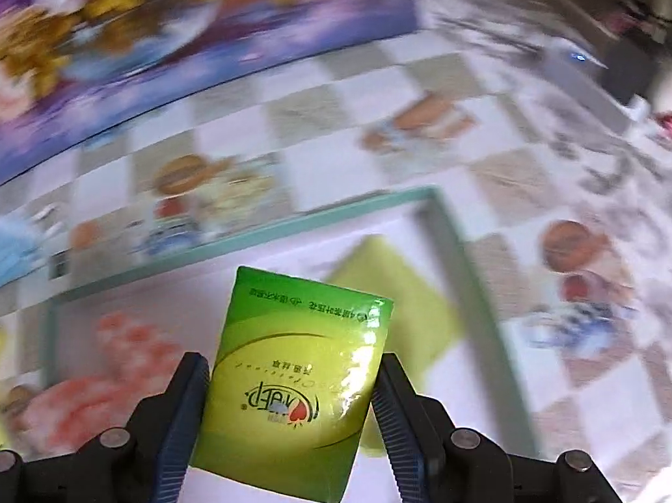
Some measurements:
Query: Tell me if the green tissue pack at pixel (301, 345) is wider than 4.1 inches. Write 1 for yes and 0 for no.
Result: 0
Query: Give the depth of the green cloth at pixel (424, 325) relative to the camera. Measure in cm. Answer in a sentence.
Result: Relative to the camera, the green cloth at pixel (424, 325) sits at a depth of 21.2 centimetres.
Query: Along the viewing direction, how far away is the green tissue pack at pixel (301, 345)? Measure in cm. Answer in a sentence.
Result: The z-distance from the camera to the green tissue pack at pixel (301, 345) is 10.6 centimetres.
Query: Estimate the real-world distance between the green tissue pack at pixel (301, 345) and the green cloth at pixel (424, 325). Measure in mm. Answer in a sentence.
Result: The distance from the green tissue pack at pixel (301, 345) to the green cloth at pixel (424, 325) is 130 millimetres.
